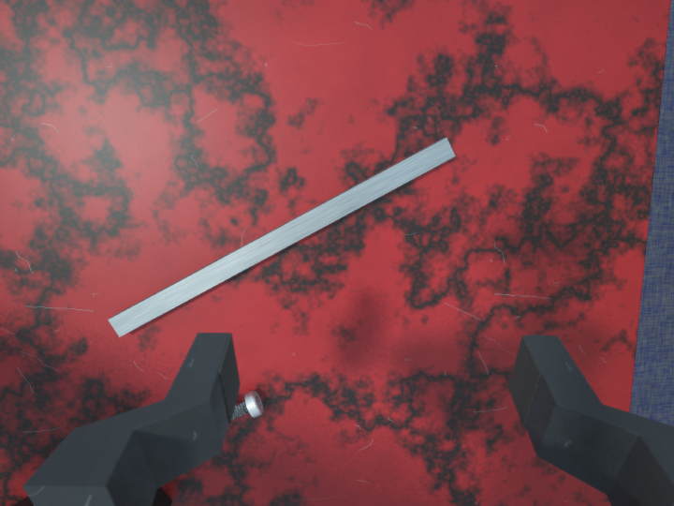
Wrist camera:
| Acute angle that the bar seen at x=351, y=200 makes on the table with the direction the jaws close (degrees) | 28 degrees |
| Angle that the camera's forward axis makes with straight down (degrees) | 10 degrees |
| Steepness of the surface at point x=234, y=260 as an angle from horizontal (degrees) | 0 degrees |
